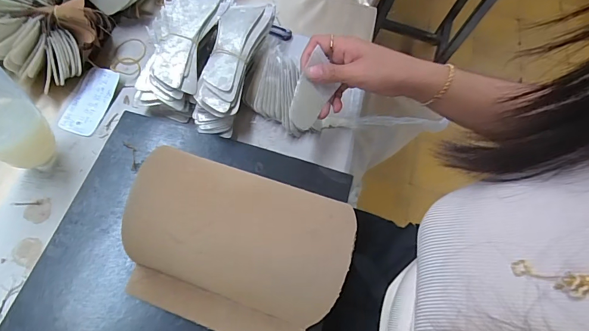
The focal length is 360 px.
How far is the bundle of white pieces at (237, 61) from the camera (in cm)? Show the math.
Edge pixels: (253, 5), (203, 133)
True size ≈ 18.8 cm
Size in pixels = sqrt((253 - 203)^2 + (133 - 5)^2) = 137 px
Depth = focal length * true size / size in pixels = 360 * 18.8 / 137 = 49.4 cm
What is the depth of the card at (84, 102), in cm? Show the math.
Edge pixels: (109, 69), (71, 133)
True size ≈ 10.3 cm
Size in pixels = sqrt((109 - 71)^2 + (133 - 69)^2) = 74 px
Depth = focal length * true size / size in pixels = 360 * 10.3 / 74 = 50.1 cm
